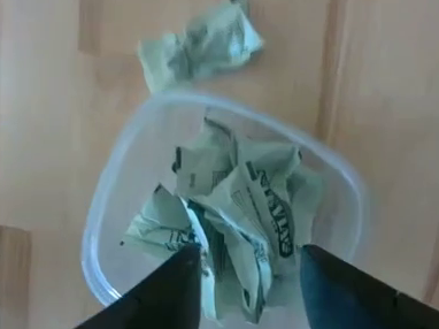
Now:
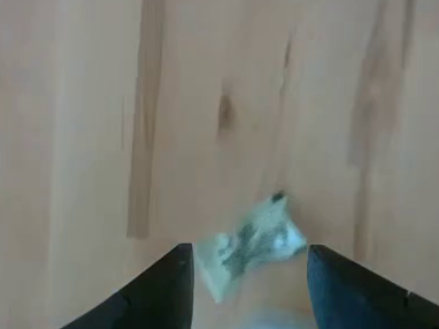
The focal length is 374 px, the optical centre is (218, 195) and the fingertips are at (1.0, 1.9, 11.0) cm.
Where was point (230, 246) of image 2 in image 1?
[177, 44]
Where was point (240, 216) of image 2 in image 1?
[193, 15]
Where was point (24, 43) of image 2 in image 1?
out of view
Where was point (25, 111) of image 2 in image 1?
out of view
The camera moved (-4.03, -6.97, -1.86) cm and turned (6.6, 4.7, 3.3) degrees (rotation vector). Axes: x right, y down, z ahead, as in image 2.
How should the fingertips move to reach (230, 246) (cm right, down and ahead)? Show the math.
Match in image 1: (177, 44)
Lens distortion: small
Without the rotation = (177, 44) rotated by (-6.6, -4.7, -3.3) degrees = (141, 94)
Parallax in y = 94 - 246 = -152 px
Pixels from centre = 94 - 195 = -101 px
Depth = (focal length · move down - pixels from centre · move ahead) / parallax = (374 · (-6.97) - (-101) · (-1.86)) / (-152) = (-2606.78 - 187.86) / (-152) = -2794.64 / (-152) = 18.4 cm
Right of the camera = (x - centre x) · depth / focal length = (230 - 218) · 18.4 / 374 = 0.6 cm
Down from the camera = (y - centre y) · depth / focal length = (246 - 195) · 18.4 / 374 = 2.5 cm
From the fingertips = (right, down, depth) - fingertips = (0.6, 2.5, 18.4) - (1.0, 1.9, 11.0) = (-0.4, 0.6, 7.4) cm
Between the fingers? no
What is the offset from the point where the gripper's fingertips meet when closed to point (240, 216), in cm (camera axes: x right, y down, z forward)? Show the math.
Match in image 1: (193, 15)
Lens distortion: small
Without the rotation = (193, 15) rotated by (-6.6, -4.7, -3.3) degrees = (155, 67)
Parallax in y = 67 - 216 = -149 px
Pixels from centre = 67 - 195 = -128 px
Depth = (focal length · move down - pixels from centre · move ahead) / parallax = (374 · (-6.97) - (-128) · (-1.86)) / (-149) = (-2606.78 - 238.08) / (-149) = -2844.86 / (-149) = 19.1 cm
Right of the camera = (x - centre x) · depth / focal length = (240 - 218) · 19.1 / 374 = 1.1 cm
Down from the camera = (y - centre y) · depth / focal length = (216 - 195) · 19.1 / 374 = 1.1 cm
From the fingertips = (right, down, depth) - fingertips = (1.1, 1.1, 19.1) - (1.0, 1.9, 11.0) = (0.1, -0.8, 8.1) cm
Between the fingers? no
